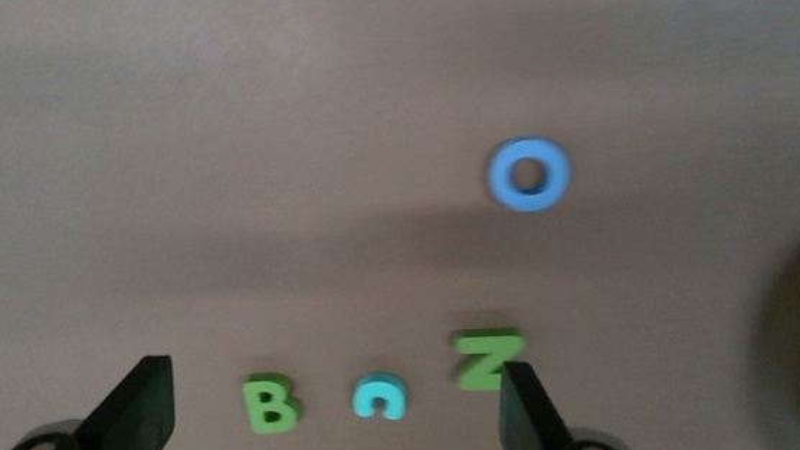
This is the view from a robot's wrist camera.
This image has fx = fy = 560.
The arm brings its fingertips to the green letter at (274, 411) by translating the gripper 43 millimeters left, 76 millimeters down and 128 millimeters forward.
